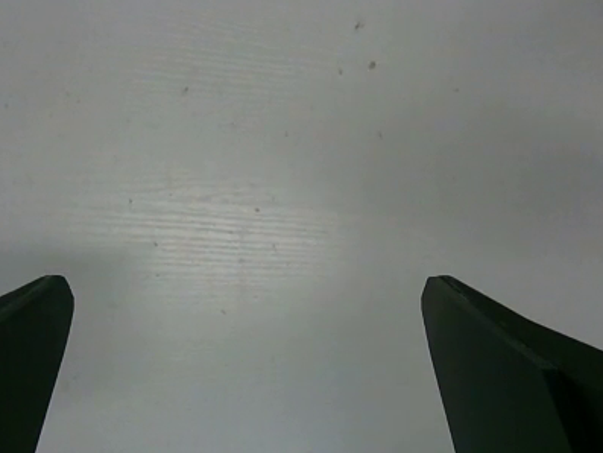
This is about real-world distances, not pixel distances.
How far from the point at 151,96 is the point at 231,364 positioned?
157 mm

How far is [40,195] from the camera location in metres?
0.299

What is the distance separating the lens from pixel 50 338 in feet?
0.445

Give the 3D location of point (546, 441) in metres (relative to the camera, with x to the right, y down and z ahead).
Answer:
(0.035, 0.031, 0.088)

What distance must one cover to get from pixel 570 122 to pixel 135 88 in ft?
1.056

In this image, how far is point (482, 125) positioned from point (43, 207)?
0.292 meters

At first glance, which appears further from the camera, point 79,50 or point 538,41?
point 538,41

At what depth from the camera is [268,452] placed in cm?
34.7

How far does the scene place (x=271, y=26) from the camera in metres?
0.355

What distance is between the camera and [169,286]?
1.069 ft

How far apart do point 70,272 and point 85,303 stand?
0.018 m

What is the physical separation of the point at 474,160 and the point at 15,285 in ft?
0.987

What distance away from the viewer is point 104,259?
31.1cm

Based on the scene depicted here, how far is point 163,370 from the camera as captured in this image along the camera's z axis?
0.323 meters

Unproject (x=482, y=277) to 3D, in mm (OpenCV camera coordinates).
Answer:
(123, 34, 414)

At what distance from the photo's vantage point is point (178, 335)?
12.87 inches

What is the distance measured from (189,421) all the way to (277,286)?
9.1cm

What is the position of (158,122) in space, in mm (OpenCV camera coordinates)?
(-80, -58, 325)

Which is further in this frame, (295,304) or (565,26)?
(565,26)

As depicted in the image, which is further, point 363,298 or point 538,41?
point 538,41

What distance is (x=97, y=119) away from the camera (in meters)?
0.312

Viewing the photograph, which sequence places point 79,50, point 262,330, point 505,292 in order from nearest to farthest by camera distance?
point 79,50, point 262,330, point 505,292

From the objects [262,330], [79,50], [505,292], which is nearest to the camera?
[79,50]
